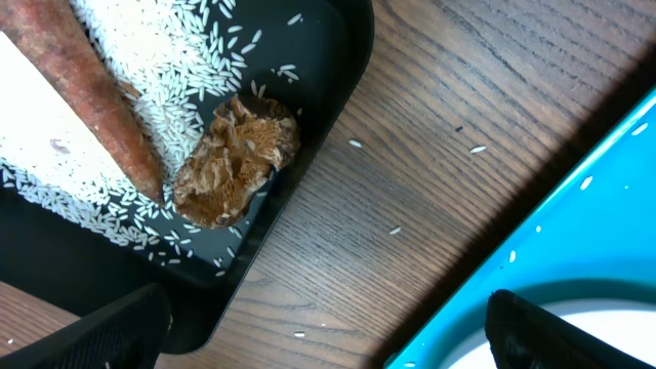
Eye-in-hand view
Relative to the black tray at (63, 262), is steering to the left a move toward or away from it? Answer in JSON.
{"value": "toward"}
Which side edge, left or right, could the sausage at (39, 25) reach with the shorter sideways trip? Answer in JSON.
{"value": "left"}
